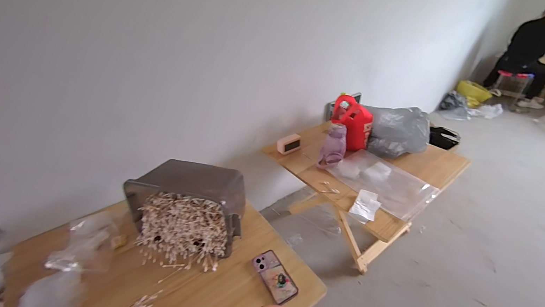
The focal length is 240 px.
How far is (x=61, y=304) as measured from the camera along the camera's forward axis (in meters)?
0.693

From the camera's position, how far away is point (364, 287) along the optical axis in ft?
4.068

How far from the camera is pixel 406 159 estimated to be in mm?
1286

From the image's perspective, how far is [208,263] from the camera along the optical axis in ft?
2.548

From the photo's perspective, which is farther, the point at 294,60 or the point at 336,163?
the point at 294,60

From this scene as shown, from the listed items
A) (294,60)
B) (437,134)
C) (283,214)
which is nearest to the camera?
(294,60)

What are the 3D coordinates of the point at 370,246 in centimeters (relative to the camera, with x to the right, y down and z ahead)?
(55.0, 51.9, 134.6)

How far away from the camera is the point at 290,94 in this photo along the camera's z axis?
1.408 metres

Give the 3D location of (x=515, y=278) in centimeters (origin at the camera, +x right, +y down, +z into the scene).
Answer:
(126.7, 65.3, 125.3)

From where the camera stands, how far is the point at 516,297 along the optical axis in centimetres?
122.3

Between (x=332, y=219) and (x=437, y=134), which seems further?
(x=437, y=134)

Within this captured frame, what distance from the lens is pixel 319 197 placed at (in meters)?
1.654

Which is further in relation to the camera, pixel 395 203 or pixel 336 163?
pixel 336 163

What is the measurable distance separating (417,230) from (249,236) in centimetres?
119.9

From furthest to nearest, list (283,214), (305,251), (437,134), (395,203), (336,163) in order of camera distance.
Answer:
(437,134), (283,214), (305,251), (336,163), (395,203)

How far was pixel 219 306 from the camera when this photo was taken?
2.236 ft

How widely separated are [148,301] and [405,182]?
108.4 cm

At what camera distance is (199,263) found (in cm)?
77.8

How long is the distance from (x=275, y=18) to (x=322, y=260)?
51.78 inches

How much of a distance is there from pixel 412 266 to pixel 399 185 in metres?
0.560

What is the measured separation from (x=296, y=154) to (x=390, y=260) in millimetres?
778

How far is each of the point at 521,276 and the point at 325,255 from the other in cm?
98.9

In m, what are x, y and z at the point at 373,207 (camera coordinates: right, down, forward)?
(0.412, 0.220, 0.973)
